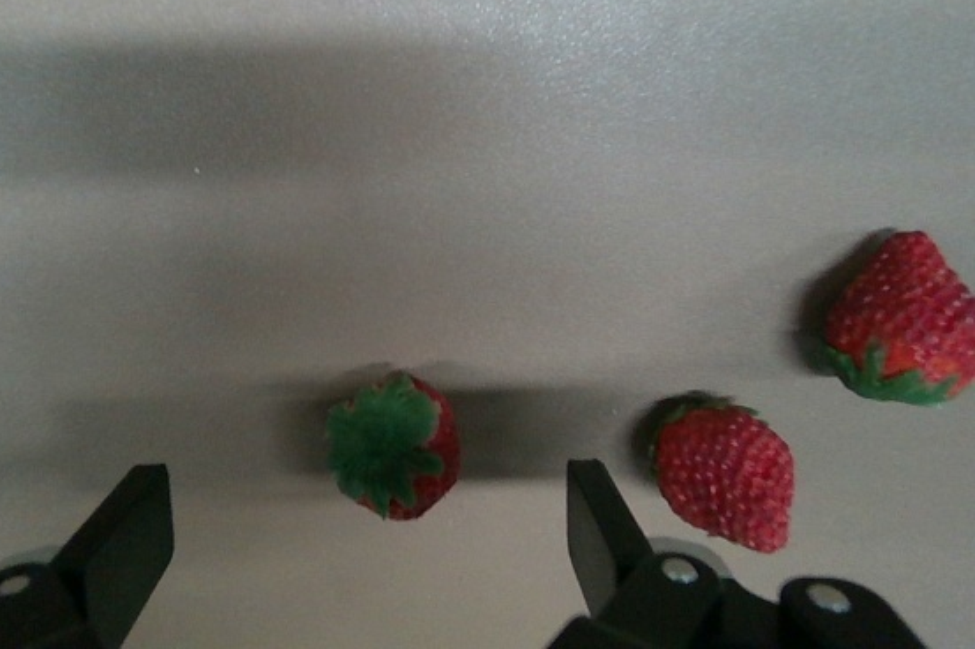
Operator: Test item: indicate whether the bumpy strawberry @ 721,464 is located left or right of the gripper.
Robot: Looks like right.
